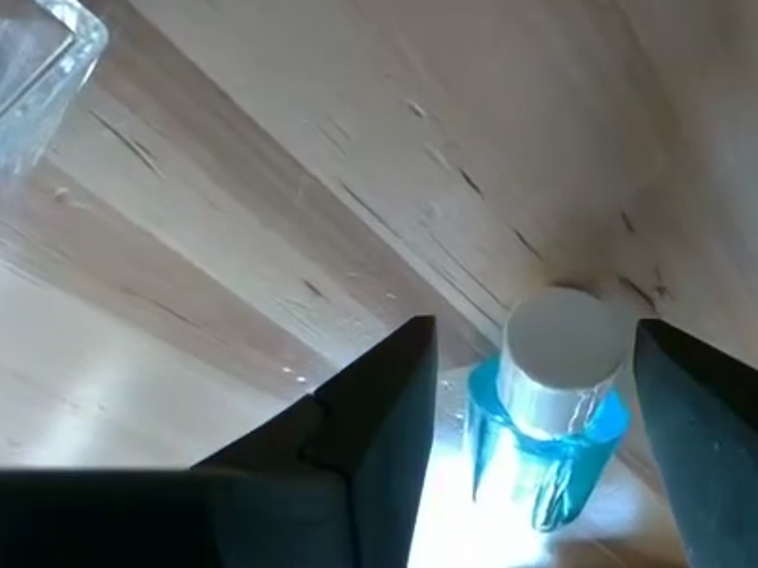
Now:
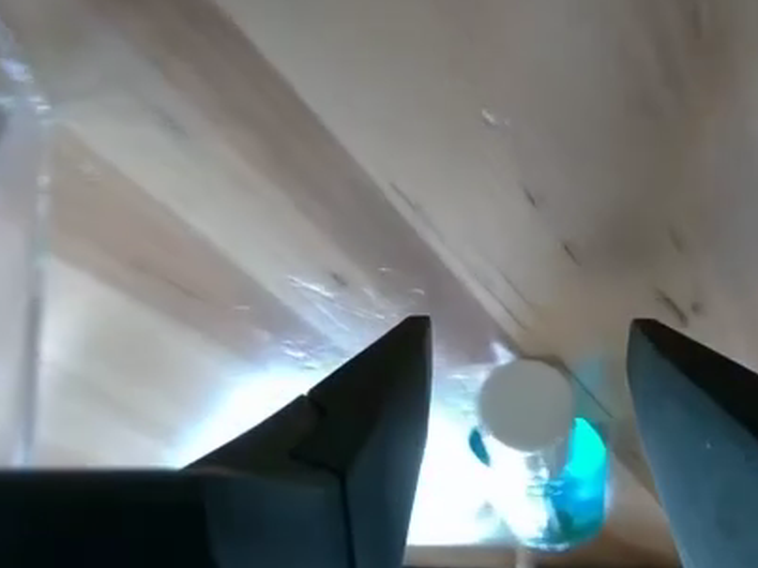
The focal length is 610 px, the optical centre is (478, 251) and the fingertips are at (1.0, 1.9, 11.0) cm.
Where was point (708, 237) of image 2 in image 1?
[659, 218]
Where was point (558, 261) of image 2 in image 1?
[515, 251]
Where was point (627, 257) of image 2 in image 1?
[583, 243]
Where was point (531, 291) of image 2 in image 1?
[496, 284]
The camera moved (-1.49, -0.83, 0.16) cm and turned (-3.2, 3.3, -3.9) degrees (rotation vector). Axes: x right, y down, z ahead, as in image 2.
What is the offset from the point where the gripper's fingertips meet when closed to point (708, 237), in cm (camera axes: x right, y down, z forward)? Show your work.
Match in image 1: (659, 218)
Lens distortion: small
Without the rotation = (659, 218) rotated by (3.2, -3.3, 3.9) degrees = (625, 196)
Parallax in x = 625 - 708 = -83 px
Pixels from centre = 625 - 478 = 147 px
Depth = (focal length · move right - pixels from centre · move ahead) / parallax = (610 · (-1.49) - 147 · 0.16) / (-83) = (-908.9 - 23.52) / (-83) = -932.42 / (-83) = 11.2 cm
Right of the camera = (x - centre x) · depth / focal length = (708 - 478) · 11.2 / 610 = 4.2 cm
Down from the camera = (y - centre y) · depth / focal length = (237 - 251) · 11.2 / 610 = -0.3 cm
From the fingertips = (right, down, depth) - fingertips = (4.2, -0.3, 11.2) - (1.0, 1.9, 11.0) = (3.2, -2.2, 0.2) cm
Between the fingers? no
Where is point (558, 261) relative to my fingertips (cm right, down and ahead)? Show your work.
Match in image 1: (515, 251)
Lens distortion: small
Without the rotation = (515, 251) rotated by (3.2, -3.3, 3.9) degrees = (481, 218)
Parallax in x = 481 - 558 = -77 px
Pixels from centre = 481 - 478 = 3 px
Depth = (focal length · move right - pixels from centre · move ahead) / parallax = (610 · (-1.49) - 3 · 0.16) / (-77) = (-908.9 - 0.48) / (-77) = -909.38 / (-77) = 11.8 cm
Right of the camera = (x - centre x) · depth / focal length = (558 - 478) · 11.8 / 610 = 1.5 cm
Down from the camera = (y - centre y) · depth / focal length = (261 - 251) · 11.8 / 610 = 0.2 cm
From the fingertips = (right, down, depth) - fingertips = (1.5, 0.2, 11.8) - (1.0, 1.9, 11.0) = (0.5, -1.7, 0.8) cm
Between the fingers? maybe
